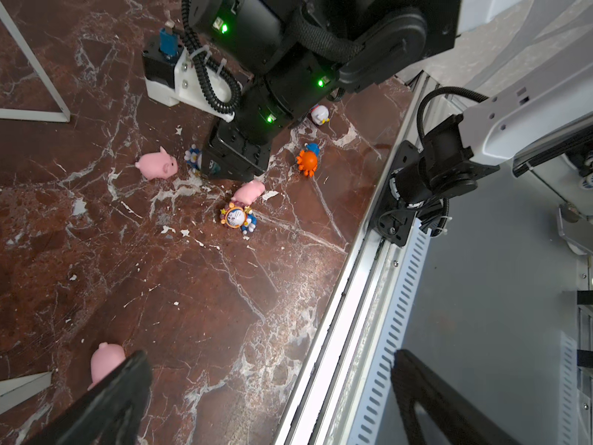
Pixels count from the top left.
**Camera distance of pixel (x=283, y=176)? Reply in plain English.**
Pixel (x=283, y=176) lies at roughly 39.7 cm from the camera.

**Estimate depth: pixel (x=451, y=165). Reply in plain English.**
Along the camera's viewing axis, pixel (x=451, y=165) is 34.3 cm out.

**Judging by depth only, is pixel (x=431, y=210) nearer to the viewer than pixel (x=183, y=208)?**
No.

**Of the two, pixel (x=209, y=16) and pixel (x=483, y=423), which one is farther back? Reply in plain English.**
Ranking pixel (x=209, y=16) and pixel (x=483, y=423) by depth, the farther comes out as pixel (x=209, y=16).

**Camera distance of pixel (x=98, y=394)? Reply in plain English.**
From the lens, pixel (x=98, y=394) is about 6.5 cm away.

